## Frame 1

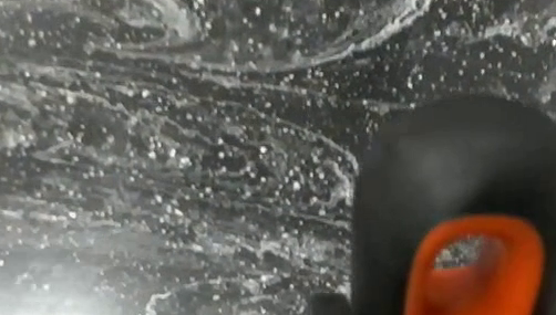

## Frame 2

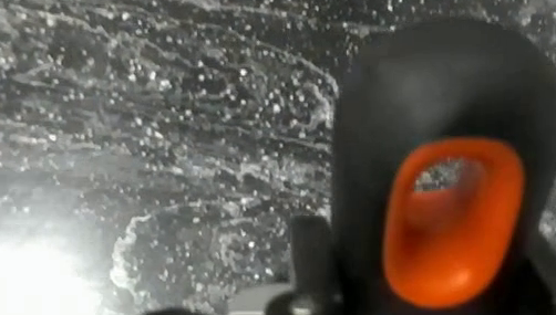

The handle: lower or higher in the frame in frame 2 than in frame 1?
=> higher
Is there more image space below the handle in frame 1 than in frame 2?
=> no
